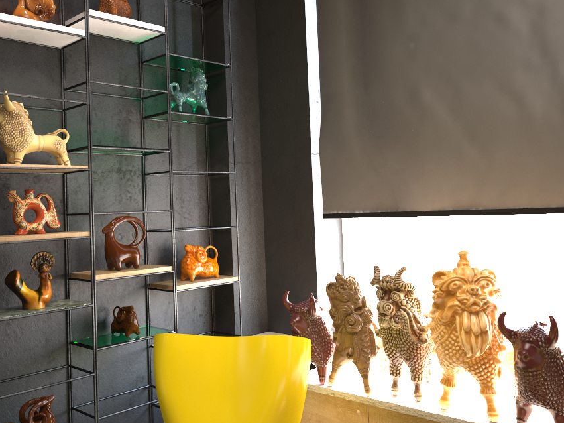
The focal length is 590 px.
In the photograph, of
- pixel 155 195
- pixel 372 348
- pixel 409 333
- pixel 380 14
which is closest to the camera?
pixel 409 333

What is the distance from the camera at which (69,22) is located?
306 centimetres

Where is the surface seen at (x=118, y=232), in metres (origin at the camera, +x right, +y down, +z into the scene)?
(-0.93, 0.12, 3.32)

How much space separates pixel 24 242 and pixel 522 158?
234 cm

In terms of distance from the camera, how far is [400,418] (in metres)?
2.57

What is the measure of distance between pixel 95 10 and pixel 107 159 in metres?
0.81

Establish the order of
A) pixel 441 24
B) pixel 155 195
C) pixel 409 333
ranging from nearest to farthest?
pixel 409 333 → pixel 441 24 → pixel 155 195

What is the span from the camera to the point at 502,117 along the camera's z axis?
283cm

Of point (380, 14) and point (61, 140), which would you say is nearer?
point (61, 140)

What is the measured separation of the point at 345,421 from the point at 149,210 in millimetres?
1617

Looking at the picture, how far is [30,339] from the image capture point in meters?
2.94

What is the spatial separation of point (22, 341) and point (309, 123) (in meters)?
2.02

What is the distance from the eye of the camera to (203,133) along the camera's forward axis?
380 centimetres

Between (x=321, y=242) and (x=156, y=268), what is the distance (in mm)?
1063

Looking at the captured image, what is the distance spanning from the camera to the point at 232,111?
363 cm

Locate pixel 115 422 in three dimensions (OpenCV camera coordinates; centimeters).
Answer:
(-92, 116, 329)

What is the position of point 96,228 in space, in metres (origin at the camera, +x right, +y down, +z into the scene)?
(-1.03, 0.09, 3.22)

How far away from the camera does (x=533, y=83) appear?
2.73m

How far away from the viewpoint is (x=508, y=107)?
2.81 metres

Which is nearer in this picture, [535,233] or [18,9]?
[18,9]

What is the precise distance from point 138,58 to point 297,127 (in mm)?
1068

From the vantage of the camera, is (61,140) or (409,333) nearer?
(409,333)

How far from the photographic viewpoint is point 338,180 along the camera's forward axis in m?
3.51
